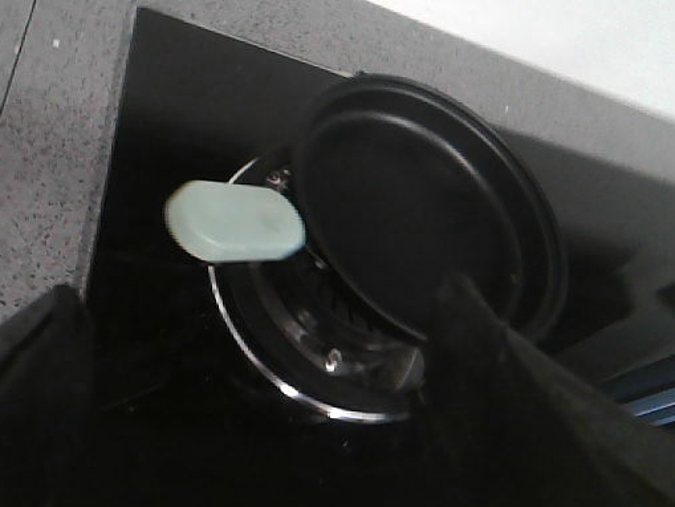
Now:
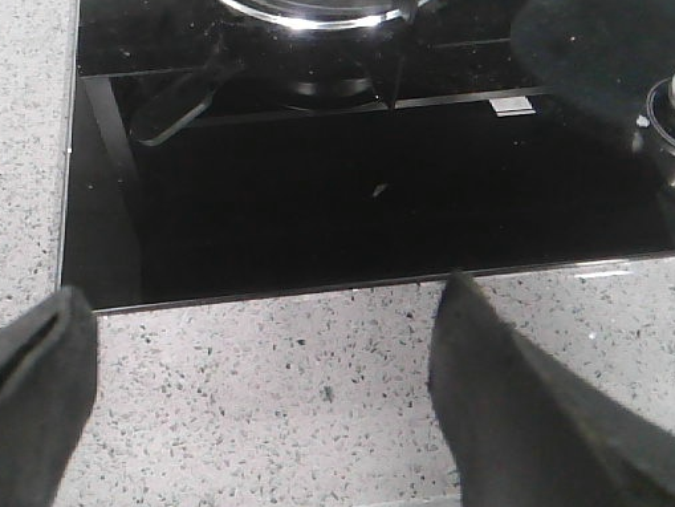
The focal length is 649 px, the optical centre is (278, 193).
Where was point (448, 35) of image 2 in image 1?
[443, 449]
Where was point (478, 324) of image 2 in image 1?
on the gripper
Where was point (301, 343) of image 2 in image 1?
out of view
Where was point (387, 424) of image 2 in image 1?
out of view
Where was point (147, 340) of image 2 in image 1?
out of view
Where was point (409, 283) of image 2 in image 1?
out of view
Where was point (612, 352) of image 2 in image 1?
out of view
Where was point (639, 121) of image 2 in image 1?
out of view
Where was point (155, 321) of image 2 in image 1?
out of view
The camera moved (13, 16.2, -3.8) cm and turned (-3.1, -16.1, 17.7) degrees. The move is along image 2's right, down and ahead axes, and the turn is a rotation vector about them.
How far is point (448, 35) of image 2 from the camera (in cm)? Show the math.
Same point in image 1: (443, 449)
Lens distortion: small
With the camera's turn undone = (443, 449) rotated by (3.1, 16.1, -17.7) degrees = (728, 343)
Disparity in y = 343 - 35 = 308 px
Pixels from centre = 343 - 193 = 150 px
Depth = (focal length × move down - pixels from centre × move ahead) / disparity = (649 × 16.2 - 150 × (-3.8)) / 308 = (10513.8 - (-570)) / 308 = 11083.8 / 308 = 36.0 cm
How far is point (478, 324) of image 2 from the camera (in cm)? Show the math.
Same point in image 1: it moves with the camera, so can't triangulate
Estimated depth ≈ 10.1 cm
